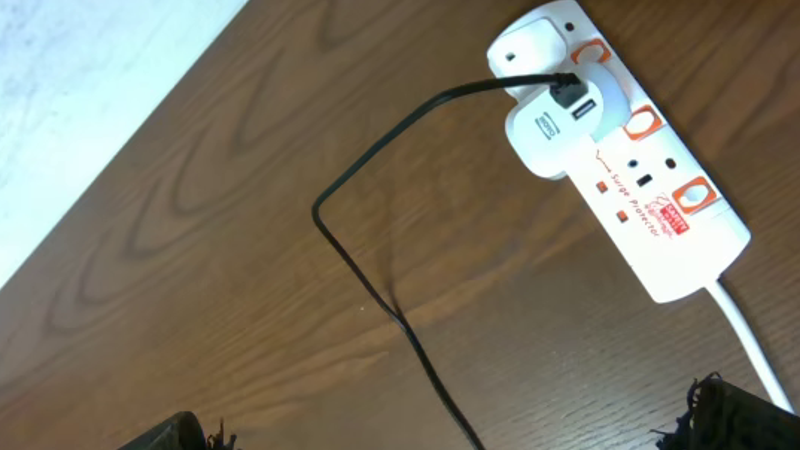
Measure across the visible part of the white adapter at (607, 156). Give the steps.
Real span ≈ 27.7 cm
Edge pixels: (508, 27), (778, 381)
Apparent span = sqrt((778 - 508)^2 + (381 - 27)^2) = 445 px
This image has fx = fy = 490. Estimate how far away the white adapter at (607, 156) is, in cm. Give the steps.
Depth = focal length * real span / apparent span = 490 * 27.7 / 445 = 30.5 cm
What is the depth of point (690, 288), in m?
0.282
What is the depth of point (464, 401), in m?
0.375
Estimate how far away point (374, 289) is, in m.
0.404
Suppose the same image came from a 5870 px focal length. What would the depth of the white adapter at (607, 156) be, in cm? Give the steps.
Depth = focal length * real span / apparent span = 5870 * 27.7 / 445 = 365.4 cm
